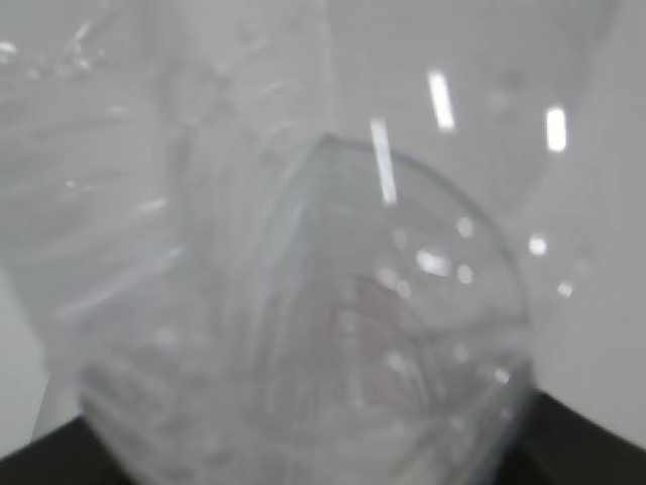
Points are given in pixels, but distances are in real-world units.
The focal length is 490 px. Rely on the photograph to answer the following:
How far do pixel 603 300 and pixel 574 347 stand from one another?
0.032m

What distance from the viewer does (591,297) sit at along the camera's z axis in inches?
11.38

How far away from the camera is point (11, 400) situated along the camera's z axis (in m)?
0.400

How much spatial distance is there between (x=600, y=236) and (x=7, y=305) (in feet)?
1.429

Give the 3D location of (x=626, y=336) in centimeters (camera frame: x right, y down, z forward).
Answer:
(17.0, 6.3, 28.2)

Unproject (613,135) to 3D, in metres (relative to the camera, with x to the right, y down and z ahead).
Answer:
(0.178, -0.055, 0.309)

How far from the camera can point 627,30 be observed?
12.59 inches

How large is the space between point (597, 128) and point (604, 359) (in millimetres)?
139

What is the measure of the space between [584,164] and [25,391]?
459 mm

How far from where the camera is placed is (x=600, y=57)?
31.9 cm

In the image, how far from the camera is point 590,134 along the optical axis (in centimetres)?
31.1

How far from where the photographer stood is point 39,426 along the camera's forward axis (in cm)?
42.9

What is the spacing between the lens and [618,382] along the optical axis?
0.277m

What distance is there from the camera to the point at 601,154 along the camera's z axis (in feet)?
1.007

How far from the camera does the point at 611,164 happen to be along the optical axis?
11.99 inches

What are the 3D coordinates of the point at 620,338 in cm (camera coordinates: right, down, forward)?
(16.6, 6.5, 28.1)
